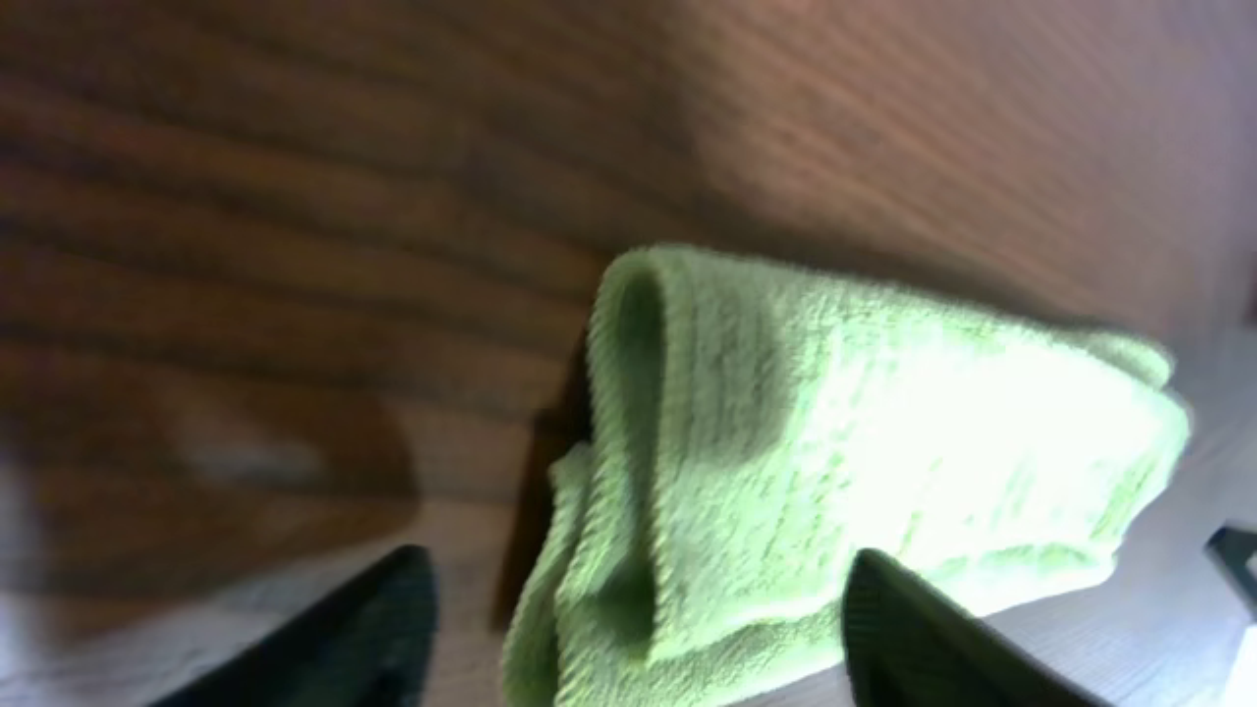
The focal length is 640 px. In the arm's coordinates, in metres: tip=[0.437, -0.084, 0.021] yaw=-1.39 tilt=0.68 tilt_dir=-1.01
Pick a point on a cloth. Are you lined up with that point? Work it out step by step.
Cloth: pixel (839, 415)
Spot straight below the gripper: (571, 537)
Gap right in the picture: about 0.054 m
Gap up in the picture: about 0.016 m
Picture right, in the arm's axes = (cos(yaw), sin(yaw)) = (cos(-1.39), sin(-1.39)) = (0.180, -0.984)
Picture up, in the arm's axes = (-sin(yaw), cos(yaw)) = (0.984, 0.180)
Move = gap right * picture right + gap up * picture up = 0.054 * (0.180, -0.984) + 0.016 * (0.984, 0.180) = (0.025, -0.050) m
Target = tip + move = (0.437, -0.084) + (0.025, -0.050) = (0.462, -0.134) m
Length of the move = sqrt(0.025^2 + (-0.050)^2) = 0.056 m
Lined up (within 0.02 m)? 0.056 >= 0.02, so no
